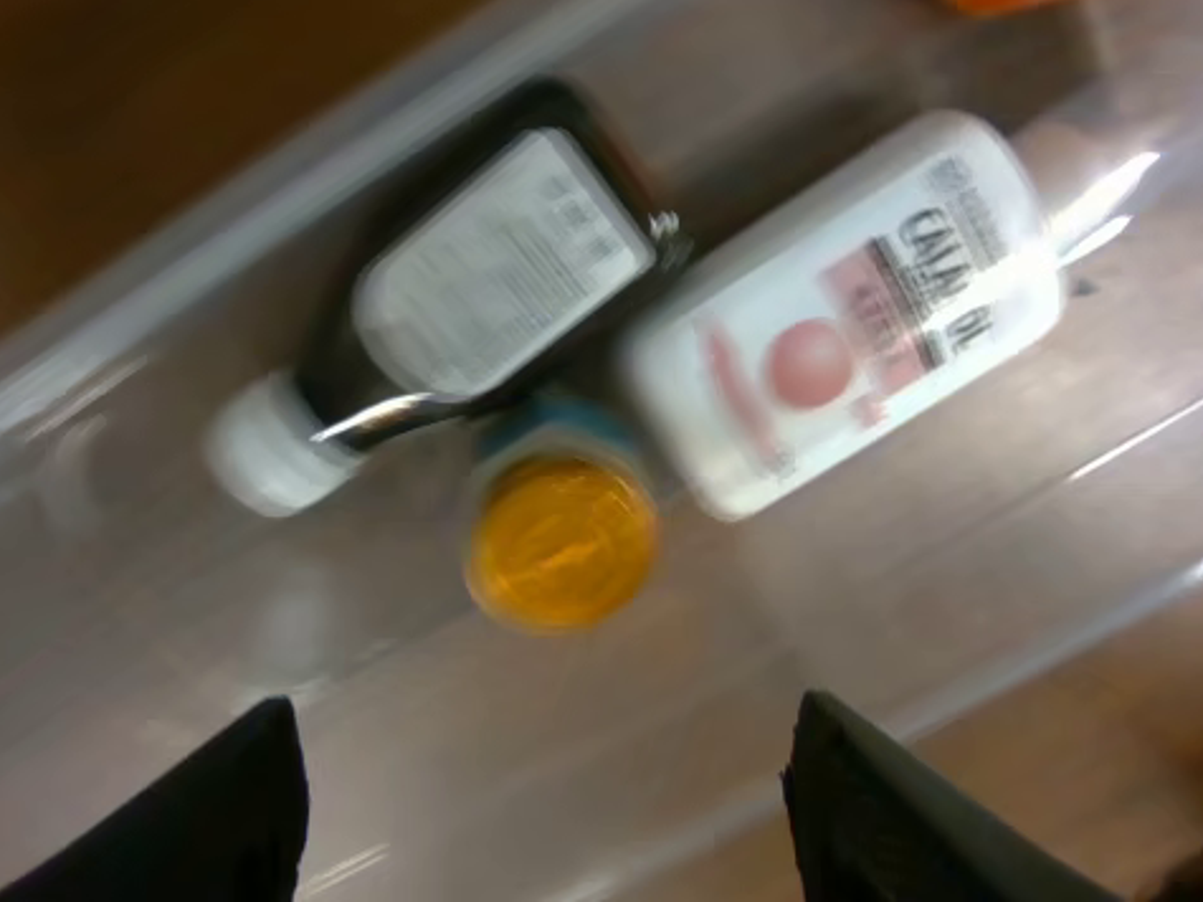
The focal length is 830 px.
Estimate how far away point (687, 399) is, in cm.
19.2
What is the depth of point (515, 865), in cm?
28.6
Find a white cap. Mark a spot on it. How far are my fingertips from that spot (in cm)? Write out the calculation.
Where the fingertips would meet: at (547, 739), depth ≈ 9.5 cm
White cap: at (279, 470), depth ≈ 18.6 cm
Ahead = object depth - fingertip depth = 18.6 - 9.5 = 9.1 cm
Right of the fingertips ≈ -6.2 cm
Down from the fingertips ≈ -2.9 cm
Distance = √(ahead² + right² + down²) = √(9.1² + (-6.2)² + (-2.9)²) = 11.4 cm
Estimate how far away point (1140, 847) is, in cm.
31.0
